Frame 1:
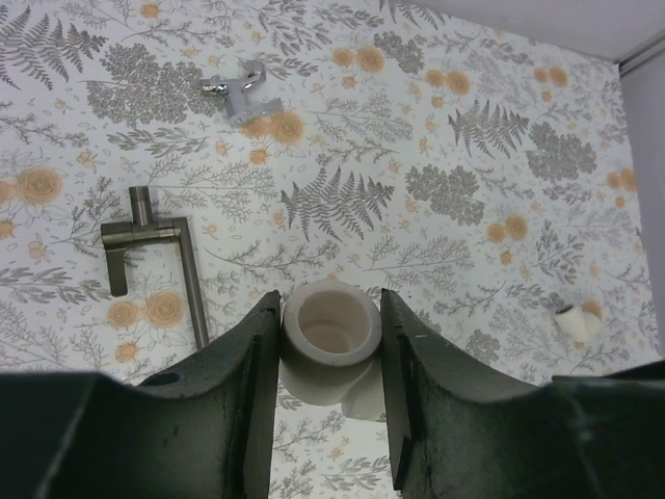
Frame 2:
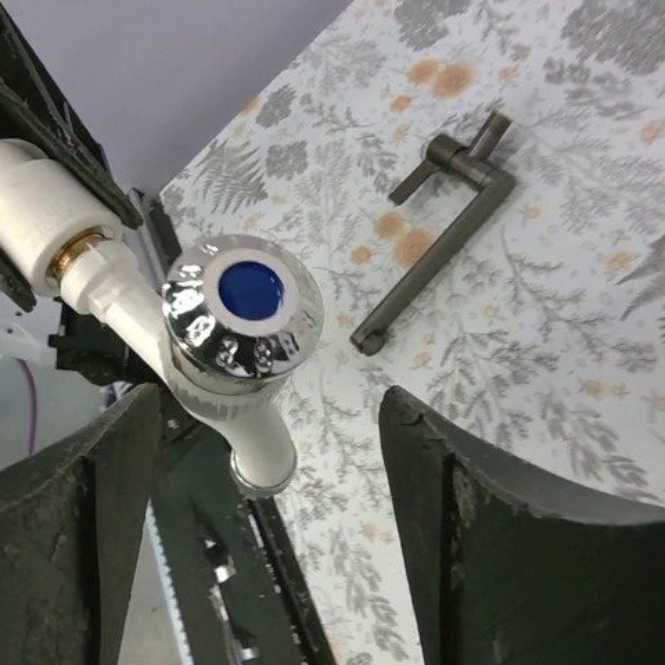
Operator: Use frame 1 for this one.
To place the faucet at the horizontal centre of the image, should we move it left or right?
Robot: right
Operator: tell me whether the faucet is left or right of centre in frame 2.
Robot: right
